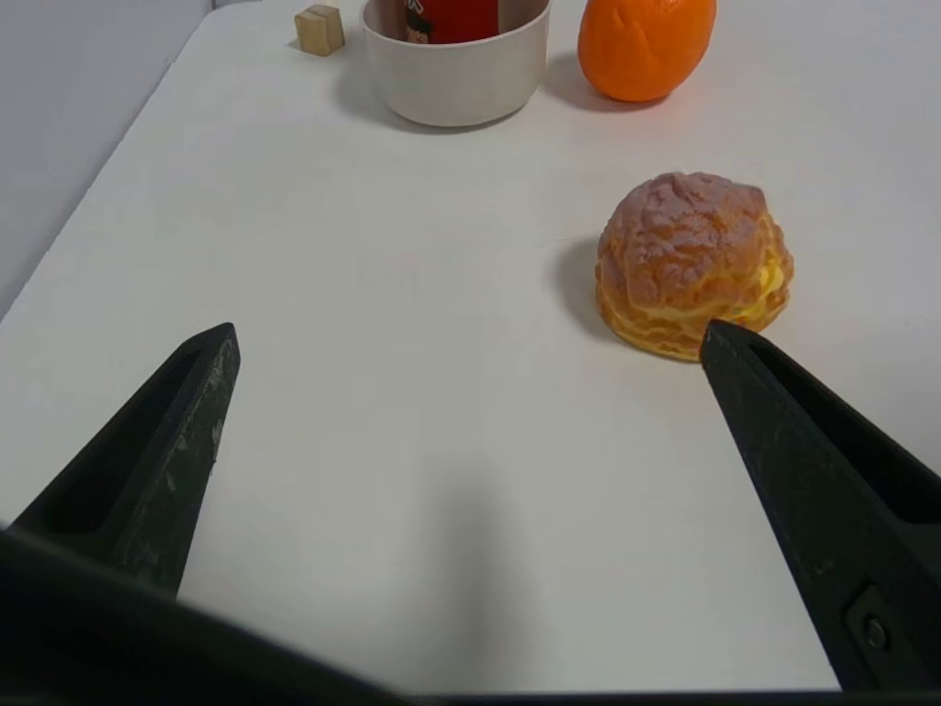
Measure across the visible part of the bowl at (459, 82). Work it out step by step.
Real size ≈ 10.4 cm
Edge pixels: (367, 63), (545, 63)
Size in the image = 545 - 367 = 178 px
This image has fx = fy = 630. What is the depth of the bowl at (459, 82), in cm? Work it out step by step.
Distance = focal length * real size / size in the image = 630 * 10.4 / 178 = 36.8 cm
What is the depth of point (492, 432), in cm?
24.2
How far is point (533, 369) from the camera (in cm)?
25.9
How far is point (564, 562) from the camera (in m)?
0.21
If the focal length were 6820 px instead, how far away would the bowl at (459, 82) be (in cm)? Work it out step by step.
Distance = focal length * real size / size in the image = 6820 * 10.4 / 178 = 398.5 cm
